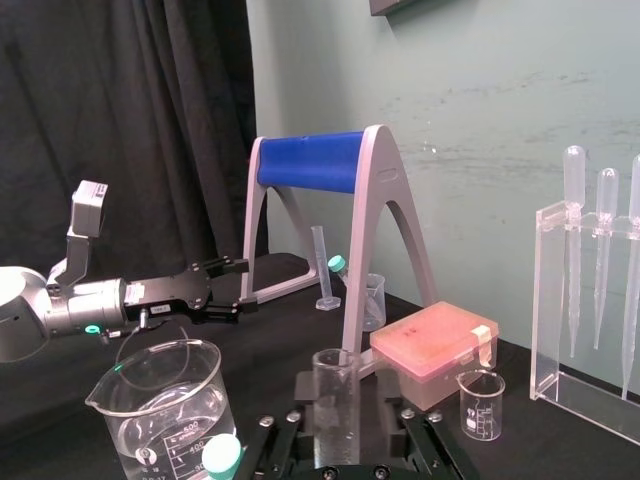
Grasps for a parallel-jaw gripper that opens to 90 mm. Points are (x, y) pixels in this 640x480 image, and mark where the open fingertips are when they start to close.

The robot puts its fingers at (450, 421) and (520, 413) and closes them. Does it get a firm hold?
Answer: Yes

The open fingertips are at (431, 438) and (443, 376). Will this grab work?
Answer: No

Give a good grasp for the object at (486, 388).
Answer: [[446, 405], [517, 414]]

